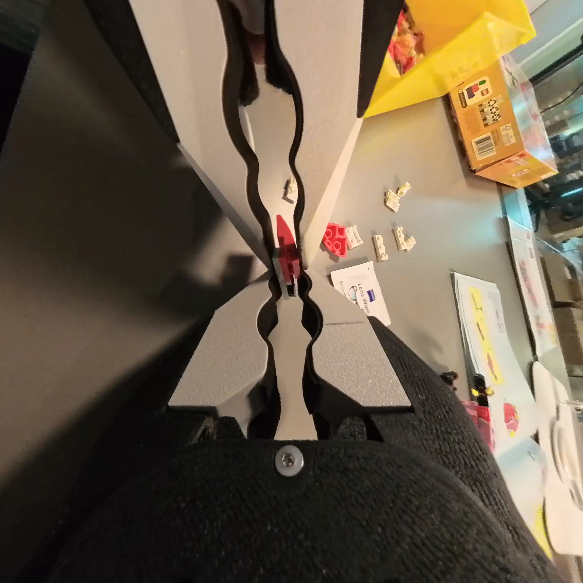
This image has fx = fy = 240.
* **the spot at <422, 403> camera range:** 6 cm.
* **depth of the spot at <90, 399>:** 10 cm.
* **nearer item, the spot at <406, 111> vs the spot at <333, 279>:** The spot at <333, 279>.
* **distance the spot at <406, 111> to the spot at <333, 279>:** 27 cm.
* **the spot at <340, 328> distance to camera:** 9 cm.
